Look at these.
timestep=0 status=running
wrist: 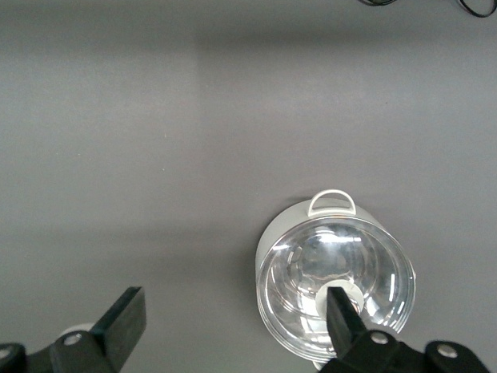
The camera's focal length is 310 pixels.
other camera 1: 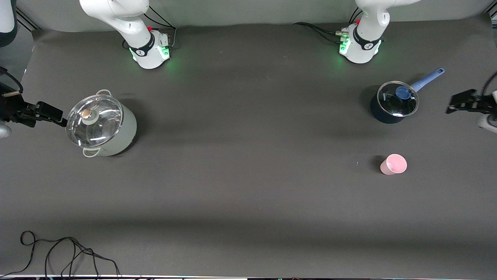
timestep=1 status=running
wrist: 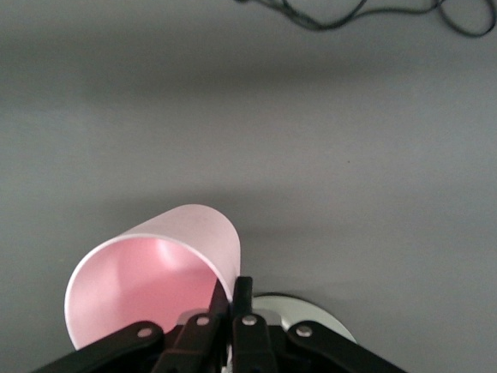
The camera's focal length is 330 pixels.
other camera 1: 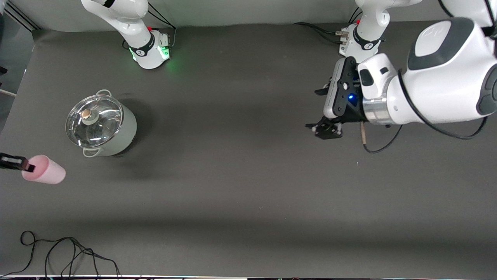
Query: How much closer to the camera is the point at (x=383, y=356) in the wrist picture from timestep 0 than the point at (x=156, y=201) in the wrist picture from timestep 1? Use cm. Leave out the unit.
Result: 35.2
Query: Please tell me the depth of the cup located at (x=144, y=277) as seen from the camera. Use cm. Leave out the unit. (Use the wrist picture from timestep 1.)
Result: 18.8
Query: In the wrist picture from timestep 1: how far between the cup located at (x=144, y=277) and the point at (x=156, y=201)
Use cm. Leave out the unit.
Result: 27.0
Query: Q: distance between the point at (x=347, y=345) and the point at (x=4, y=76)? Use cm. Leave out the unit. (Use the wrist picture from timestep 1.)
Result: 52.0
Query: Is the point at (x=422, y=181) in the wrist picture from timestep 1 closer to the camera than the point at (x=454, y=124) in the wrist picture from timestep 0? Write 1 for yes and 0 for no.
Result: 1
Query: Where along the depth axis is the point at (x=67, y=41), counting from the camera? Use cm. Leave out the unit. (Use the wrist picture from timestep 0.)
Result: 55.3
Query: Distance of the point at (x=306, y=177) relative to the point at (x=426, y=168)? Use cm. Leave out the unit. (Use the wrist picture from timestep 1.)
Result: 15.3
